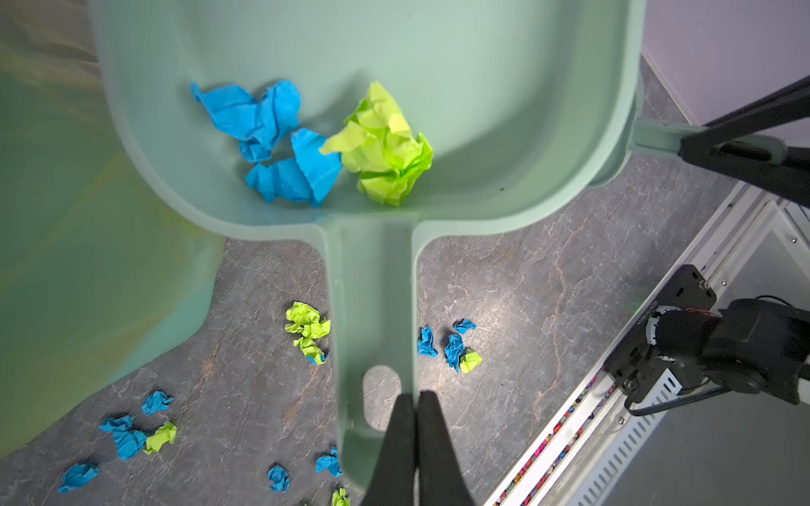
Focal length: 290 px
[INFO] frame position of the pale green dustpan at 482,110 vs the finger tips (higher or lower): higher
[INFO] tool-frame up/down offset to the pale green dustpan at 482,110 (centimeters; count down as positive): -8.3
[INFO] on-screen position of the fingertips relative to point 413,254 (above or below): below
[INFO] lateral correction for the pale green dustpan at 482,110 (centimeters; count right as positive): +3.0
